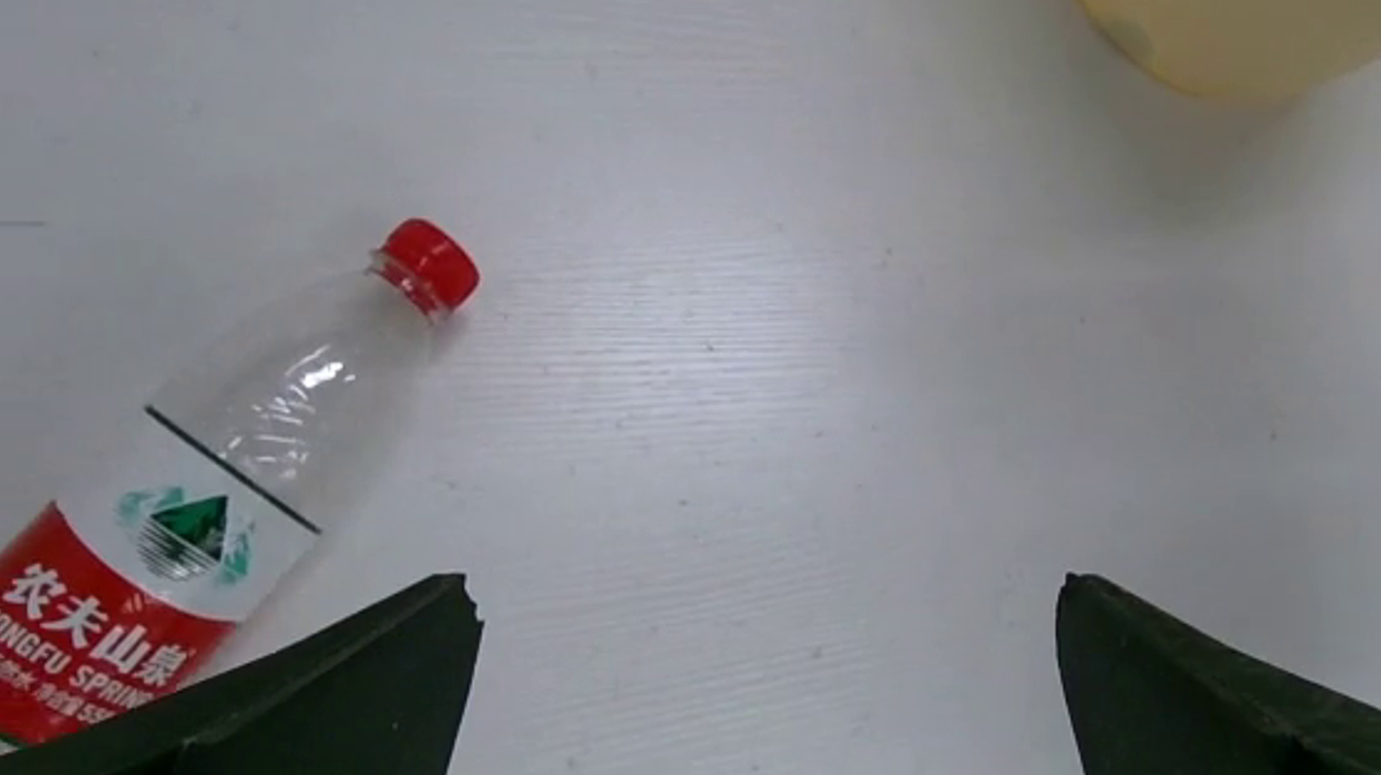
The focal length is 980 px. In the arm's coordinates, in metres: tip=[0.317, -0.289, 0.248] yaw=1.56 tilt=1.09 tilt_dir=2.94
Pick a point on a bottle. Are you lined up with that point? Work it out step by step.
Bottle: pixel (122, 587)
Going straight down, the gripper lands at: (572, 631)
Gap right in the picture: about -0.130 m
Gap up in the picture: about 0.011 m
Picture right, in the arm's axes = (cos(yaw), sin(yaw)) = (cos(1.56), sin(1.56)) = (0.011, 1.000)
Picture up, in the arm's axes = (-sin(yaw), cos(yaw)) = (-1.000, 0.011)
Move = gap right * picture right + gap up * picture up = -0.130 * (0.011, 1.000) + 0.011 * (-1.000, 0.011) = (-0.012, -0.130) m
Target = tip + move = (0.317, -0.289) + (-0.012, -0.130) = (0.305, -0.419) m
Distance to move = sqrt((-0.012)^2 + (-0.130)^2) = 0.131 m
Lined up (within 0.02 m)? 0.131 >= 0.02, so no
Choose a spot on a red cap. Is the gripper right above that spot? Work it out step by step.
Red cap: pixel (448, 276)
Going straight down, the gripper lands at: (572, 631)
Gap right in the picture: about -0.050 m
Gap up in the picture: about 0.116 m
Picture right, in the arm's axes = (cos(yaw), sin(yaw)) = (cos(1.56), sin(1.56)) = (0.011, 1.000)
Picture up, in the arm's axes = (-sin(yaw), cos(yaw)) = (-1.000, 0.011)
Move = gap right * picture right + gap up * picture up = -0.050 * (0.011, 1.000) + 0.116 * (-1.000, 0.011) = (-0.117, -0.049) m
Target = tip + move = (0.317, -0.289) + (-0.117, -0.049) = (0.200, -0.338) m
Distance to move = sqrt((-0.117)^2 + (-0.049)^2) = 0.127 m
Lined up (within 0.02 m)? 0.127 >= 0.02, so no
